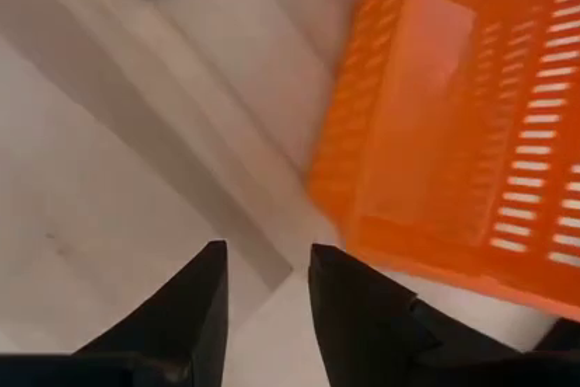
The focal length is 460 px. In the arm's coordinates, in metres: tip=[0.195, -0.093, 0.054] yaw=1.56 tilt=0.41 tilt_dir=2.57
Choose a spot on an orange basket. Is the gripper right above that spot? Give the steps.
Orange basket: pixel (493, 153)
Spot straight below the gripper: (219, 226)
Gap right in the image: about 0.127 m
Gap up in the image: about 0.030 m
Image right, in the arm's axes = (cos(yaw), sin(yaw)) = (cos(1.56), sin(1.56)) = (0.011, 1.000)
Image up, in the arm's axes = (-sin(yaw), cos(yaw)) = (-1.000, 0.011)
Move = gap right * image right + gap up * image up = 0.127 * (0.011, 1.000) + 0.030 * (-1.000, 0.011) = (-0.029, 0.127) m
Goal = tip + move = (0.195, -0.093) + (-0.029, 0.127) = (0.166, 0.034) m
Distance to move = sqrt((-0.029)^2 + 0.127^2) = 0.130 m
Lined up (within 0.02 m)? 0.130 >= 0.02, so no
